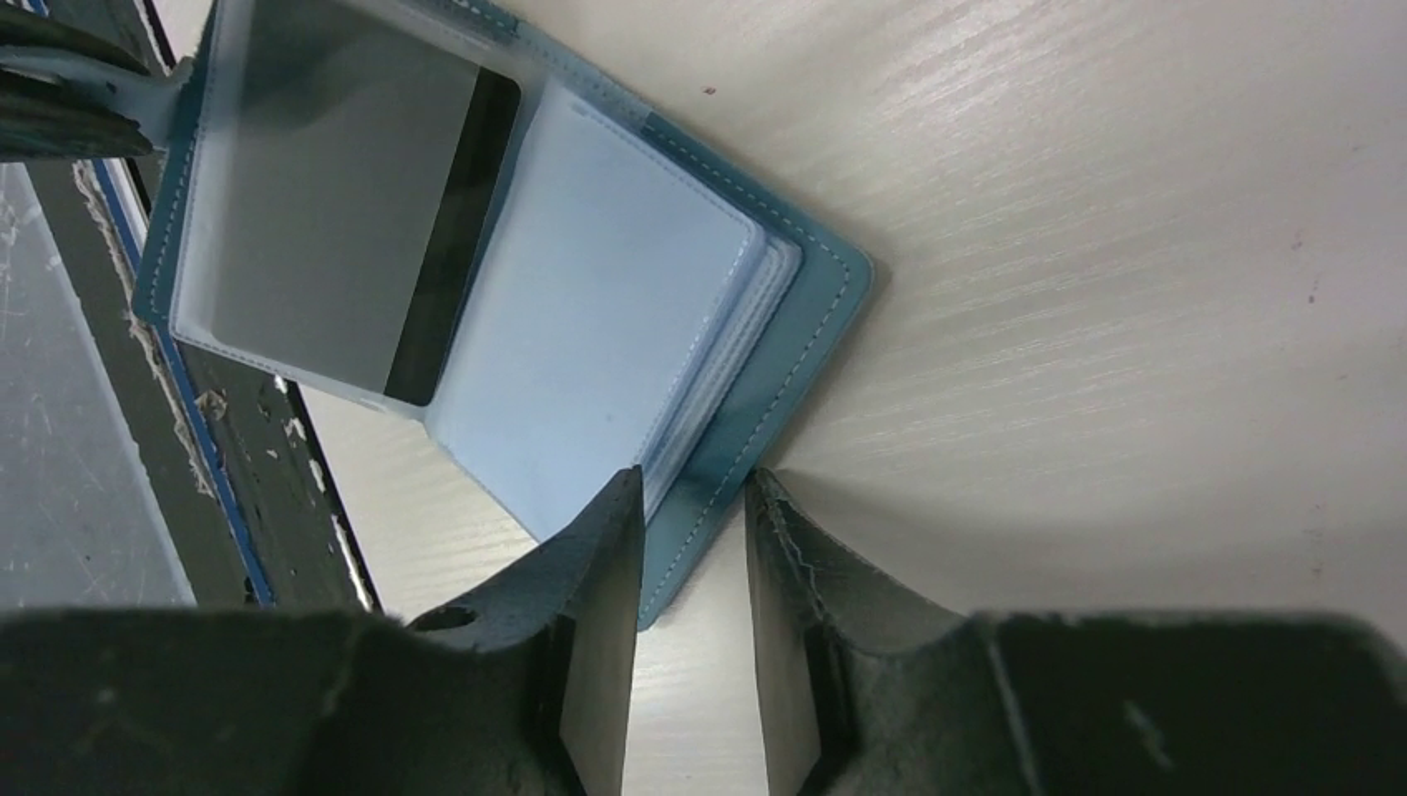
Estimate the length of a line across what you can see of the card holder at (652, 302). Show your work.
True size ~ 13.7 cm
Edges: (189, 81), (771, 440)
Size in pixels = sqrt((771 - 189)**2 + (440 - 81)**2) = 684 px
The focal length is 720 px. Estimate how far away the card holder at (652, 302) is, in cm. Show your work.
Depth = focal length * true size / size in pixels = 720 * 13.7 / 684 = 14.4 cm
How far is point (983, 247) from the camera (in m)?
0.122
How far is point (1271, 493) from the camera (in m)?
0.109
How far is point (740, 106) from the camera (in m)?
0.138
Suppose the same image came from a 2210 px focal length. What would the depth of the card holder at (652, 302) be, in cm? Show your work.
Depth = focal length * true size / size in pixels = 2210 * 13.7 / 684 = 44.3 cm
